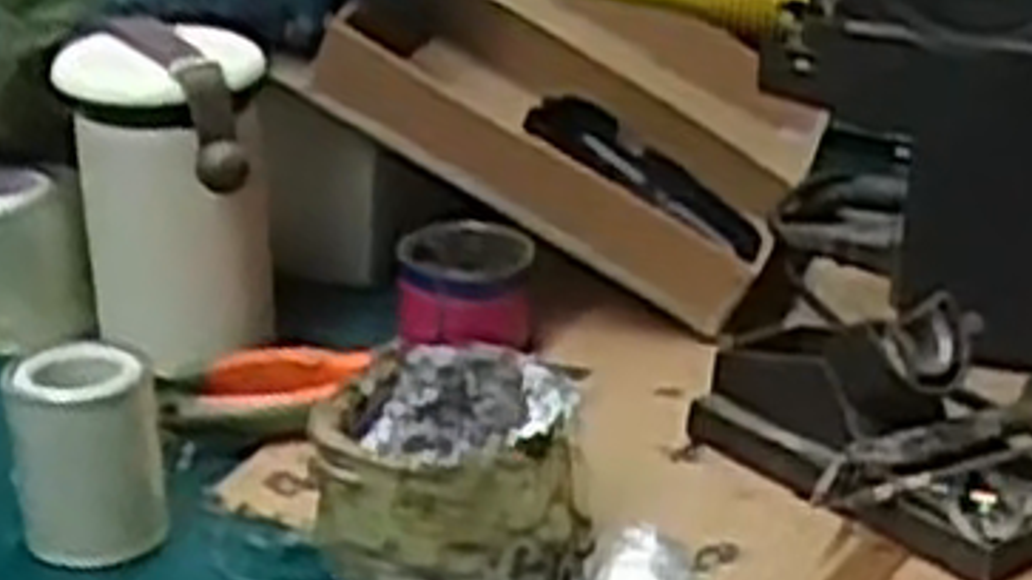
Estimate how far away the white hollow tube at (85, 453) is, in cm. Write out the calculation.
Edge pixels: (85, 340), (85, 569)
True size ≈ 7.8 cm
Size in pixels = 569 - 340 = 229 px
Focal length ≈ 1910 px
Depth = focal length × true size / size in pixels = 1910 × 7.8 / 229 = 65.1 cm
